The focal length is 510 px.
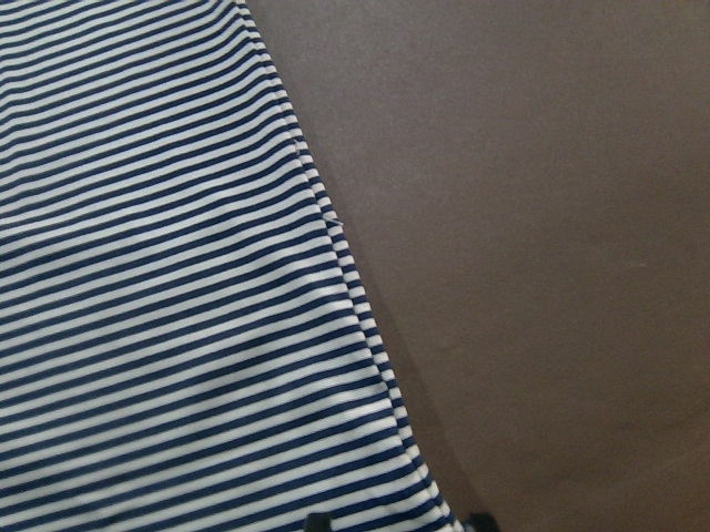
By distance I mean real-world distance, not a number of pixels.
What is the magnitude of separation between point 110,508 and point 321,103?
0.169 metres

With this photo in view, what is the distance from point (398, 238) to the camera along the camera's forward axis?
19.2 centimetres

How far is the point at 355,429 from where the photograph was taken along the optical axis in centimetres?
17.0

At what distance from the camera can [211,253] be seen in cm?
19.6

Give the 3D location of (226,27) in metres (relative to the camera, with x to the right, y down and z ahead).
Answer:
(-0.055, -0.102, 0.219)

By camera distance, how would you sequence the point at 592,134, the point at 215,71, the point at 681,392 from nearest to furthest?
the point at 681,392 < the point at 592,134 < the point at 215,71

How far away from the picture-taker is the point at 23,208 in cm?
20.9

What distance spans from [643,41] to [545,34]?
1.50 inches

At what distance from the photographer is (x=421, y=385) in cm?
17.9

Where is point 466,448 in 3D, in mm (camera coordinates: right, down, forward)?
(37, 62, 172)

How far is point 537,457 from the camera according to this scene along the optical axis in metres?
0.169

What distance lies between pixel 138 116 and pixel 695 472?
244 mm

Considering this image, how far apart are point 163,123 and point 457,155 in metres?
0.121

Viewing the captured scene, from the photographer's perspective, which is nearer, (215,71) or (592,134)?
(592,134)

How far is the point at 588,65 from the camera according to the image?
203 mm

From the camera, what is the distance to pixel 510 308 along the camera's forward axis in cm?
18.2

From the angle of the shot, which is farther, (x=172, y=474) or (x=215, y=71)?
(x=215, y=71)

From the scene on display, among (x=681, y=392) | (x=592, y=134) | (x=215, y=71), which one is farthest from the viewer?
(x=215, y=71)

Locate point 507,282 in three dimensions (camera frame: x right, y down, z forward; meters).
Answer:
(0.054, 0.006, 0.185)

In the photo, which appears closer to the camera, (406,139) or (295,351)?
(295,351)

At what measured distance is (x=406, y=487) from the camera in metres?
0.164

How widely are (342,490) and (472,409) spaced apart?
5.1 cm

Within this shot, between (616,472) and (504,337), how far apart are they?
5.5 centimetres
